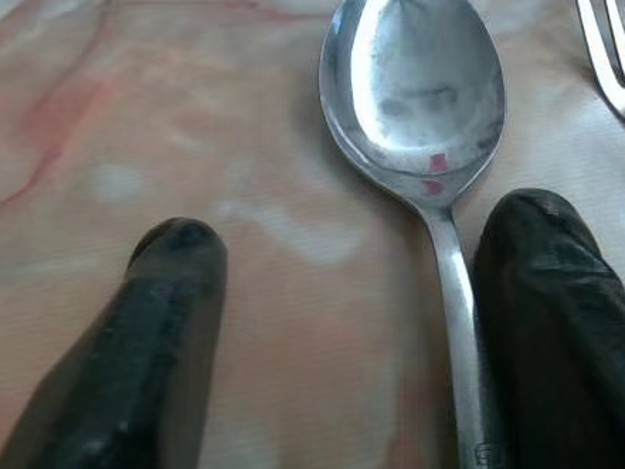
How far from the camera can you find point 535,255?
9.0 cm

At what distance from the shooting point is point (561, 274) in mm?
84

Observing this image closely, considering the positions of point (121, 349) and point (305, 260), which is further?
point (305, 260)

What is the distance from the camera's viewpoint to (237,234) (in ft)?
0.38

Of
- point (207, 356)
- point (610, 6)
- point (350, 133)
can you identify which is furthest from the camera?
point (610, 6)

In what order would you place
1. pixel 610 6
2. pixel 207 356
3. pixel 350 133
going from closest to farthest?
pixel 207 356 < pixel 350 133 < pixel 610 6

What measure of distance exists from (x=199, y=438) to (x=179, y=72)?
3.67 inches

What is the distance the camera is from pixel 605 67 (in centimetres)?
13.6

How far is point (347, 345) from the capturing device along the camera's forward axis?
3.99 inches

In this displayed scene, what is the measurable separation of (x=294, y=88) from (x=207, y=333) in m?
0.07

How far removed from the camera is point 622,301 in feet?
0.26

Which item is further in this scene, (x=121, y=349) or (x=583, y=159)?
(x=583, y=159)

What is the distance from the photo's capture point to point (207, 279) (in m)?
0.09

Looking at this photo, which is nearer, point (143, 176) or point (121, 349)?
point (121, 349)

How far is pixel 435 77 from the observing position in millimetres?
117

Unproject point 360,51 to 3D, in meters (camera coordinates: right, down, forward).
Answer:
(0.010, -0.038, 0.119)

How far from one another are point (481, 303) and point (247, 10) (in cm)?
10.6

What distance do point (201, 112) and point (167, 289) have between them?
0.07 metres

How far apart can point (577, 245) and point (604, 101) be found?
0.187ft

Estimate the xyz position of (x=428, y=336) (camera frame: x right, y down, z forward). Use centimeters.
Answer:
(2.0, 1.8, 10.1)

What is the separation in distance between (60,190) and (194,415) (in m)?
0.07

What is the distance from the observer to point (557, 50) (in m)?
0.14

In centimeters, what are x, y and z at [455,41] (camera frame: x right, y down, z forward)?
(2.9, -4.0, 11.8)
